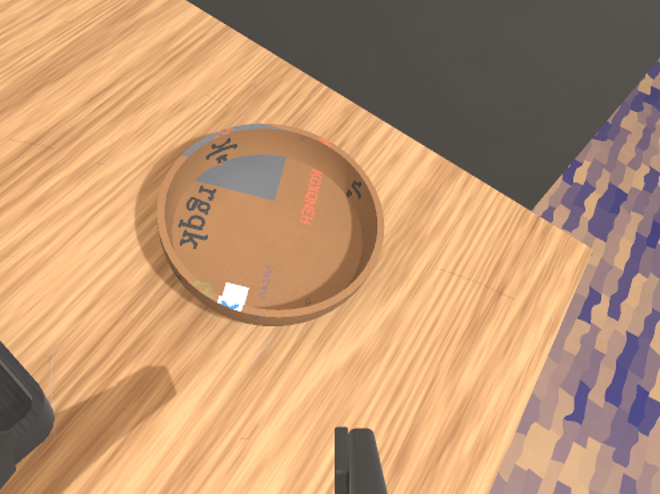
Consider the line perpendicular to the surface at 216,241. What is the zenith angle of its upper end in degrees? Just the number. 0
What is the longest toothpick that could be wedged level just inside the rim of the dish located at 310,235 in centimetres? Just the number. 7
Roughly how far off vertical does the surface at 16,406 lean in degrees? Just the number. 90
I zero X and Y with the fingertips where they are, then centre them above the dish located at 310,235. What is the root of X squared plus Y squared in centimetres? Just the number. 9
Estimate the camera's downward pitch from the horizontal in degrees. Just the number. 58
